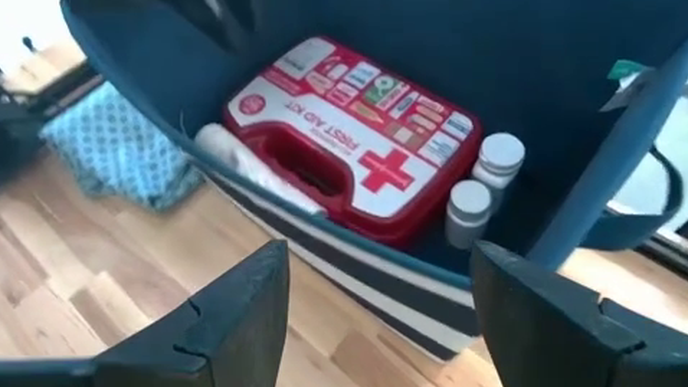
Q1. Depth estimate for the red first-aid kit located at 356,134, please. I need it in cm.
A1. ~46.8 cm

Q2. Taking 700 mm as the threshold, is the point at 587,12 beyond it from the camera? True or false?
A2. false

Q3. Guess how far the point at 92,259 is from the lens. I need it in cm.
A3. ~52.1 cm

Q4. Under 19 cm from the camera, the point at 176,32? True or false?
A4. false

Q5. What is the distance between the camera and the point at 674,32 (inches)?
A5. ~12.3 in

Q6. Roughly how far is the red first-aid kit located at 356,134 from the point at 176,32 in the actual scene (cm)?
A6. ~19.6 cm

